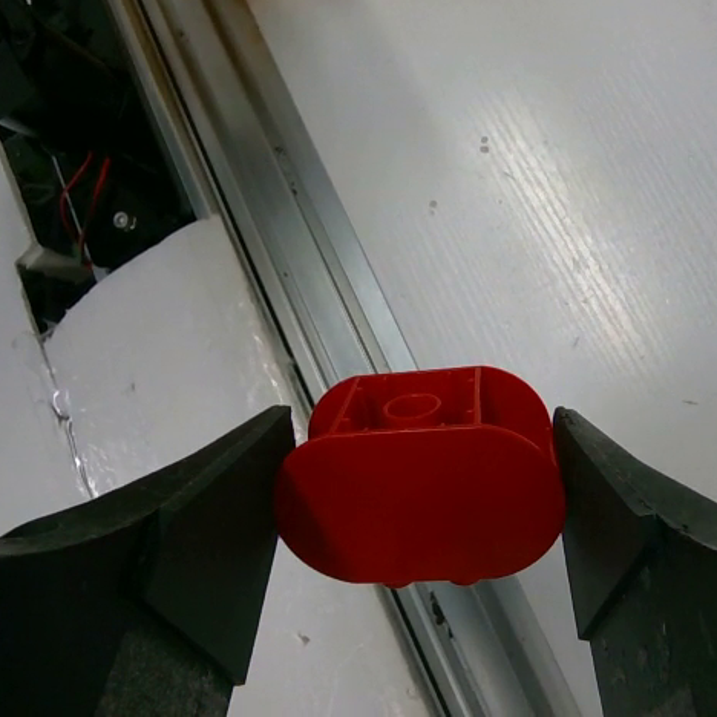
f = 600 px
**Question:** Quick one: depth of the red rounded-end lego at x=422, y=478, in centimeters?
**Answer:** 12.1

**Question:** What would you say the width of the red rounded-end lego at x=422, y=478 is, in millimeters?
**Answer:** 58

